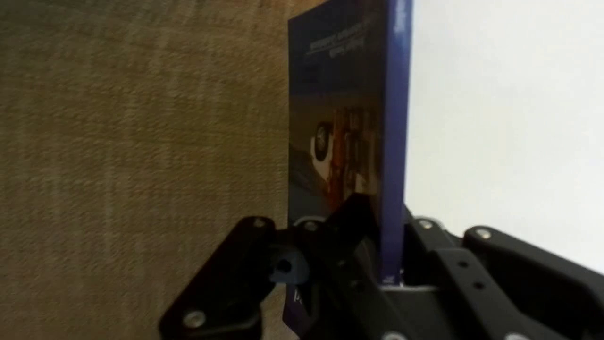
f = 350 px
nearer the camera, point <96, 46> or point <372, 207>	point <372, 207>
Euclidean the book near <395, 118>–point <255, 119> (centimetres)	20.2
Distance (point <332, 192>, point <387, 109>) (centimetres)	6.4
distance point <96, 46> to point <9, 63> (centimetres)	5.8
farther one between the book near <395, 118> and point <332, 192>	point <332, 192>
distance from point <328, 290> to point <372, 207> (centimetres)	4.4
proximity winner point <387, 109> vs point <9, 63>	point <387, 109>
